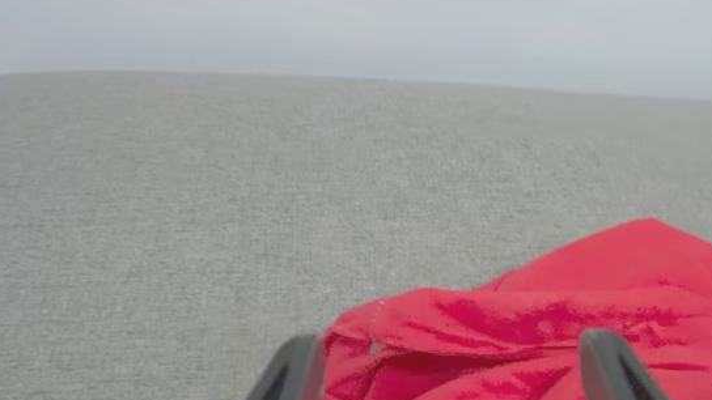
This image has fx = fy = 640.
Input: please estimate depth for the point at x=320, y=141
Answer in centimeters. Answer in JSON.
Output: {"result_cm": 36.4}
Input: please estimate depth for the point at x=136, y=245
Answer in centimeters. Answer in JSON.
Output: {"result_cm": 31.5}
Input: please estimate depth for the point at x=546, y=8
Answer in centimeters. Answer in JSON.
Output: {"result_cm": 55.2}
